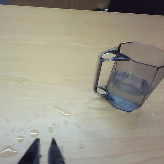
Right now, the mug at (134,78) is 19.6 cm from the gripper tips.
